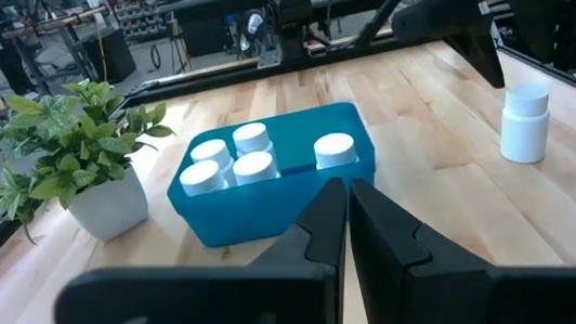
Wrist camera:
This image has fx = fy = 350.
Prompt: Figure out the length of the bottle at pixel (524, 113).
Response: 77 millimeters.

